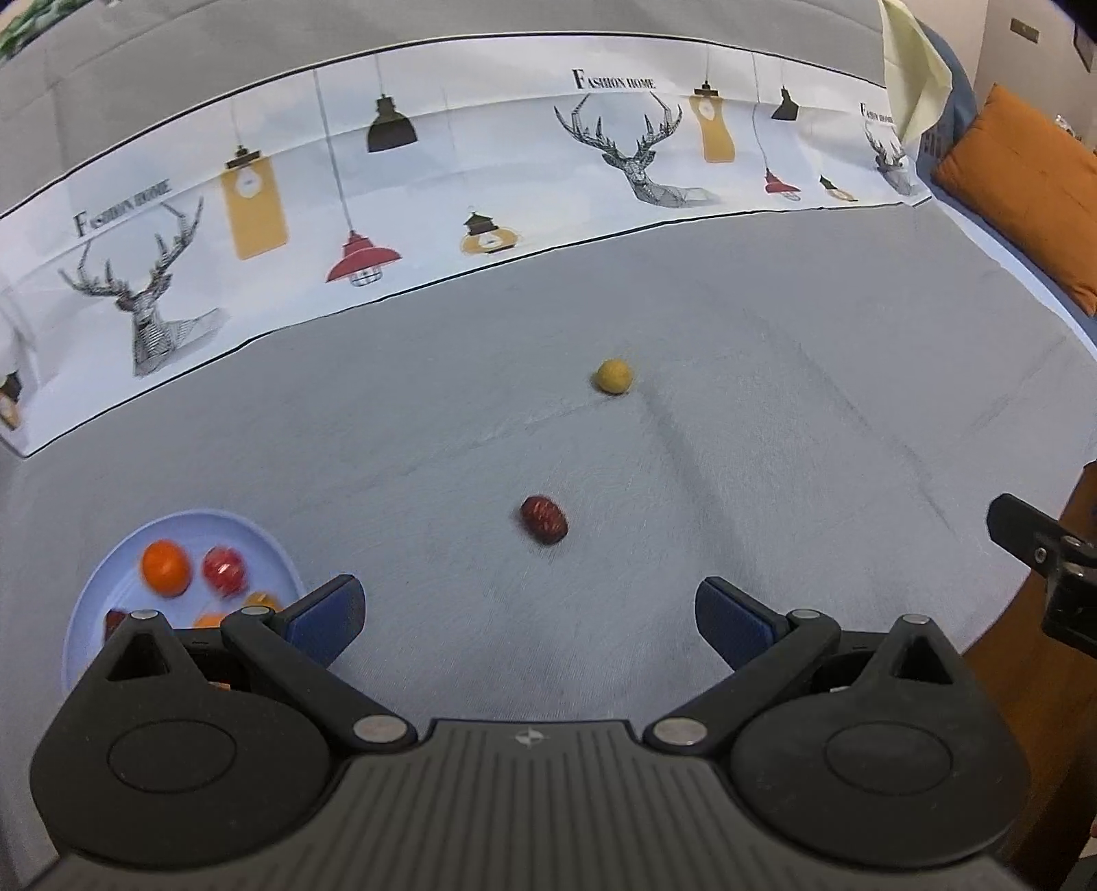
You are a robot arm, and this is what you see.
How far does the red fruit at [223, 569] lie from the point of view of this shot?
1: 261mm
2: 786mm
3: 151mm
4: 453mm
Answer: 1
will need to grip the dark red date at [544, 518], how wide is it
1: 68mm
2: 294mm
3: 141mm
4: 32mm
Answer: 4
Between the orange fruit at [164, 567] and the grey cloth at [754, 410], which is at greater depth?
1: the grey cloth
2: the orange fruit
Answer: 1
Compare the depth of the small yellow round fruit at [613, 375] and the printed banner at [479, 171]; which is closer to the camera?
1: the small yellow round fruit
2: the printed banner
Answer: 1
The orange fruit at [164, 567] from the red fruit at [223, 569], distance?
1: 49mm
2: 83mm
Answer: 1
